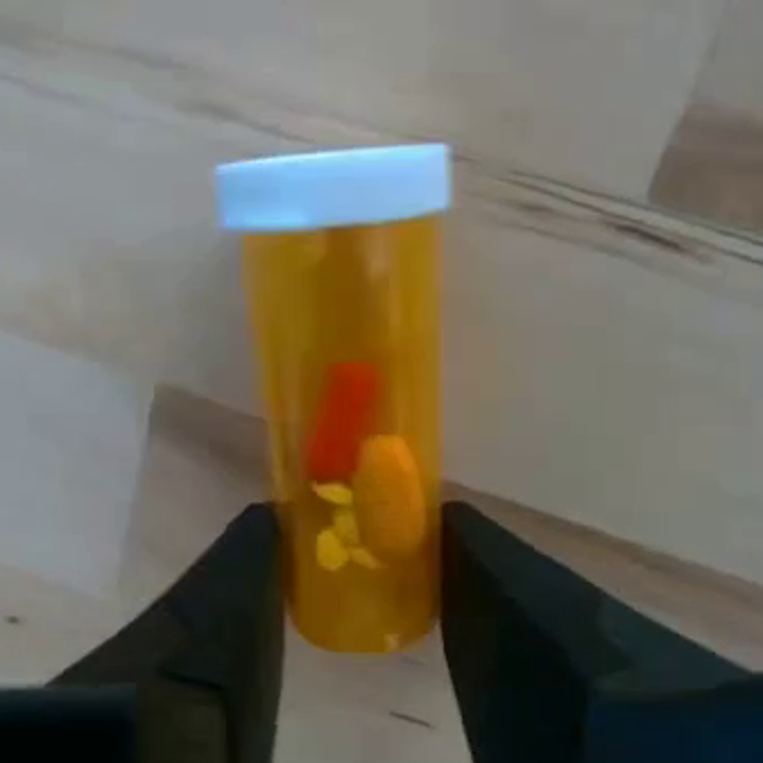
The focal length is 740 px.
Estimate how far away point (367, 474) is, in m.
0.09
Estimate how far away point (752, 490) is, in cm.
9.8
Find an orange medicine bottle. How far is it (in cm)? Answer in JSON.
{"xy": [333, 213], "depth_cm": 8.2}
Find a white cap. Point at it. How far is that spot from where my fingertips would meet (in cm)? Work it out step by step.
Where the fingertips would meet: pixel (363, 533), depth ≈ 10.9 cm
White cap: pixel (374, 184), depth ≈ 8.0 cm
Ahead = object depth - fingertip depth = 8.0 - 10.9 = -2.9 cm
Right of the fingertips ≈ -0.2 cm
Down from the fingertips ≈ -4.3 cm
Distance = sqrt(ahead^2 + right^2 + down^2) = sqrt((-2.9)^2 + (-0.2)^2 + (-4.3)^2) = 5.2 cm
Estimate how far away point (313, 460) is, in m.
0.09
